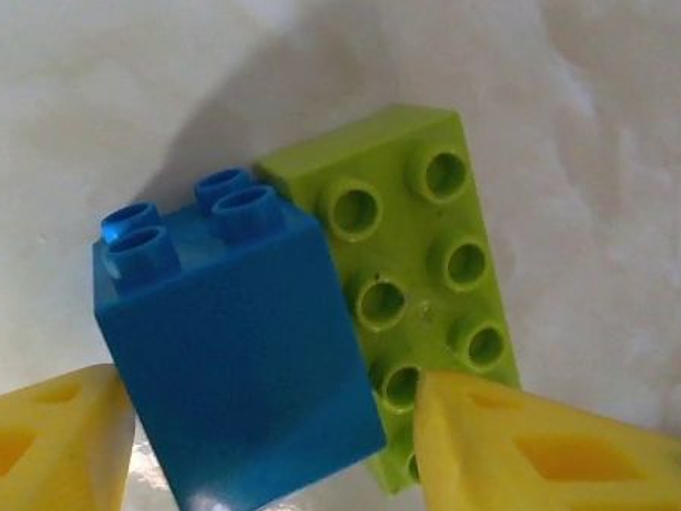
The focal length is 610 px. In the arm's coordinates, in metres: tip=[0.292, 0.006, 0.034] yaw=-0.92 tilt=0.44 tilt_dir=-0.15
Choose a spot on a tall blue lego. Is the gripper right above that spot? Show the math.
Tall blue lego: at (233, 349)
Spot straight below the gripper: (274, 397)
Offset right in the image ≈ -0.009 m
Offset up in the image ≈ 0.013 m
Image right, in the arm's axes = (cos(yaw), sin(yaw)) = (cos(-0.92), sin(-0.92)) = (0.606, -0.796)
Image up, in the arm's axes = (-sin(yaw), cos(yaw)) = (0.796, 0.606)
Move = offset right × image right + offset up × image up = -0.009 × (0.606, -0.796) + 0.013 × (0.796, 0.606) = (0.005, 0.015) m
Target = tip + move = (0.292, 0.006) + (0.005, 0.015) = (0.297, 0.021) m
Distance to move = √(0.005² + 0.015²) = 0.016 m
Lined up (within 0.02 m)? 0.016 < 0.02, so yes
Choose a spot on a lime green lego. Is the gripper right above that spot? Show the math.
Lime green lego: at (425, 264)
Spot straight below the gripper: (274, 397)
Offset right in the image ≈ 0.027 m
Offset up in the image ≈ 0.019 m
Image right, in the arm's axes = (cos(yaw), sin(yaw)) = (cos(-0.92), sin(-0.92)) = (0.606, -0.796)
Image up, in the arm's axes = (-sin(yaw), cos(yaw)) = (0.796, 0.606)
Move = offset right × image right + offset up × image up = 0.027 × (0.606, -0.796) + 0.019 × (0.796, 0.606) = (0.031, -0.010) m
Target = tip + move = (0.292, 0.006) + (0.031, -0.010) = (0.323, -0.004) m
Distance to move = √(0.031² + (-0.010)²) = 0.033 m
Lined up (within 0.02 m)? 0.033 ≥ 0.02, so no
